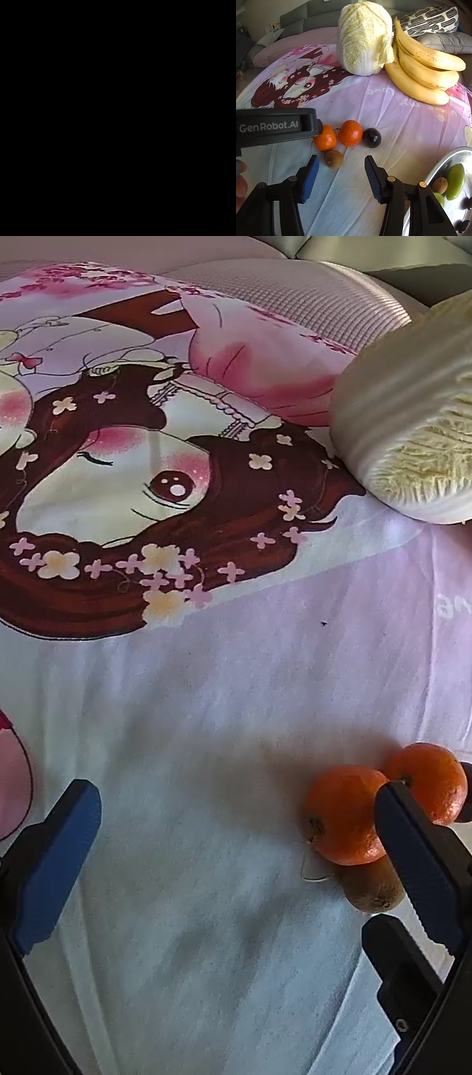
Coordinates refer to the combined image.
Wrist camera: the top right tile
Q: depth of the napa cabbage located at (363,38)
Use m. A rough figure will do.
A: 0.13 metres
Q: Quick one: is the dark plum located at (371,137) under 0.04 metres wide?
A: yep
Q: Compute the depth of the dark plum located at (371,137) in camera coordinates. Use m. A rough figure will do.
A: 0.14 metres
